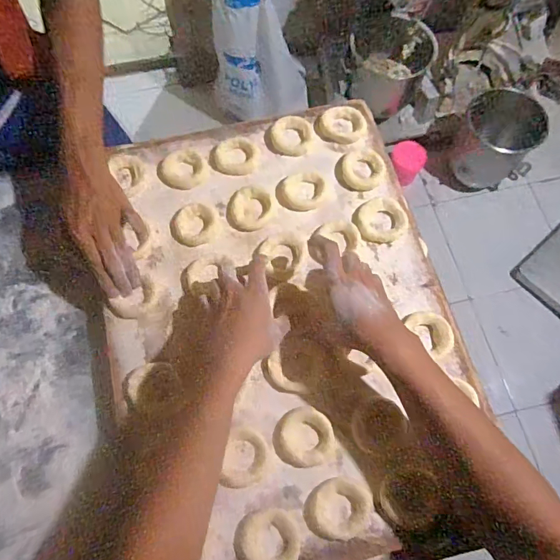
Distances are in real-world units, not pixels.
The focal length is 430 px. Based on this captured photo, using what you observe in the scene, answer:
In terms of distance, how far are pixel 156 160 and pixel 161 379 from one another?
0.311 m

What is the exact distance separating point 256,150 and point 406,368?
0.368 meters

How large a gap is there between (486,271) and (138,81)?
1694 mm

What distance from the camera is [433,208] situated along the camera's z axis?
1.782 m

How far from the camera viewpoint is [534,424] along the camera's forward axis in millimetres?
1426

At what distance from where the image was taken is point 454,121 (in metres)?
1.679

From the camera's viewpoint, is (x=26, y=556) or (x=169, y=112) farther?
(x=169, y=112)

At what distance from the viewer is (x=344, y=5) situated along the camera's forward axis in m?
1.591

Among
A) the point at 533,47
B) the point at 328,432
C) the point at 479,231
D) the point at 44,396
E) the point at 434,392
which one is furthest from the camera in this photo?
the point at 479,231

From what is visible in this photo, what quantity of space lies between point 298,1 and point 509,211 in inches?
44.78

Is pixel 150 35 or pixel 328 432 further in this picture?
pixel 150 35

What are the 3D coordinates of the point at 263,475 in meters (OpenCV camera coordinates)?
(-0.018, 0.217, 0.467)

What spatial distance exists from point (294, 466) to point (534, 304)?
1.539m

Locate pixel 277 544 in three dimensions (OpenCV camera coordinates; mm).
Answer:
(-3, 276, 435)

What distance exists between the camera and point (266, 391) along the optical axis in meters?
0.519

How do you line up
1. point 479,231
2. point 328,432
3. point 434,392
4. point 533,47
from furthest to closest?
point 479,231, point 533,47, point 328,432, point 434,392

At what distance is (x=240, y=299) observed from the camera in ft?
1.561

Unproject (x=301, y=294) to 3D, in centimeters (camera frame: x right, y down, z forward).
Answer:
(2.6, 1.9, 54.0)

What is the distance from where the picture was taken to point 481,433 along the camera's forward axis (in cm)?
40.7

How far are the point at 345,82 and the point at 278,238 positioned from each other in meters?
1.371

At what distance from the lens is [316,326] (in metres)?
0.524

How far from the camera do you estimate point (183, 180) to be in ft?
1.990

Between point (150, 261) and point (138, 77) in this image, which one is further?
point (138, 77)
